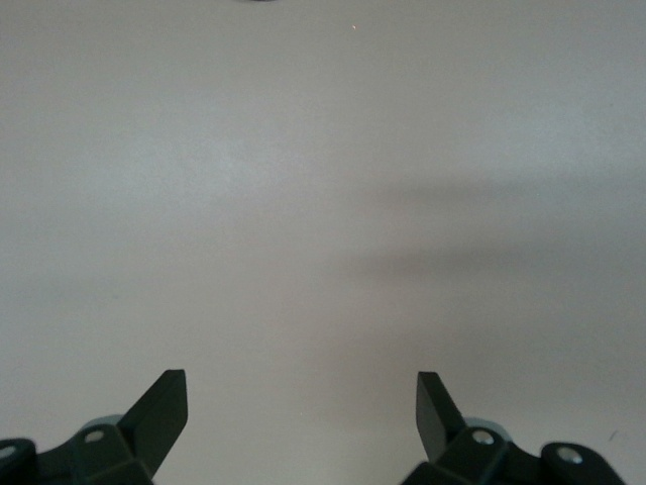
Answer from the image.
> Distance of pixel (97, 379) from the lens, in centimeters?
58.7cm
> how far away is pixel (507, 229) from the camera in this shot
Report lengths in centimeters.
52.2cm
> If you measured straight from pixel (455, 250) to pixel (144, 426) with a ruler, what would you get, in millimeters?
479mm
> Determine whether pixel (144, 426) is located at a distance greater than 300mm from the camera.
no
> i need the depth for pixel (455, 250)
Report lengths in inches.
20.9in
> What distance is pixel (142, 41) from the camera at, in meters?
0.500m
